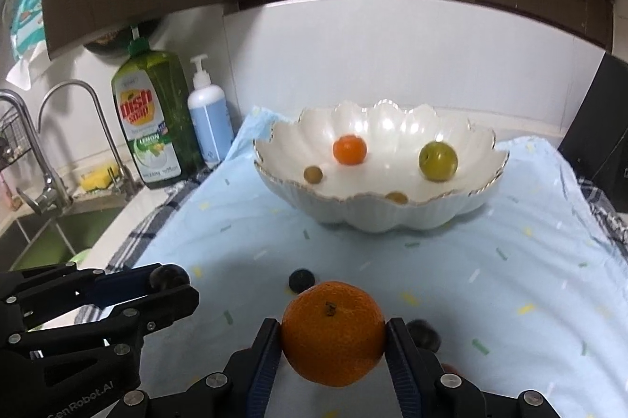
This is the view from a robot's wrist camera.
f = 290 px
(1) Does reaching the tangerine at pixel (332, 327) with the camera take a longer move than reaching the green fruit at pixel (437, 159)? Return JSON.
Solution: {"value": "no"}
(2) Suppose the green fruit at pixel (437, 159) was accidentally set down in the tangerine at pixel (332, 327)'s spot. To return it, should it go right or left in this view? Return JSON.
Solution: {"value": "right"}
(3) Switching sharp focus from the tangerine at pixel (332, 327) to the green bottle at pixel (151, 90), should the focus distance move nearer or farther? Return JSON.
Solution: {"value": "farther"}
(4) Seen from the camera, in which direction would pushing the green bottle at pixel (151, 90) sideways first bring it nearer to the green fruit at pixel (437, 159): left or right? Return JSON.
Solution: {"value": "right"}
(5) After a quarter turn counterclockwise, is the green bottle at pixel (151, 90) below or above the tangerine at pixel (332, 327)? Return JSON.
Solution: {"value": "below"}
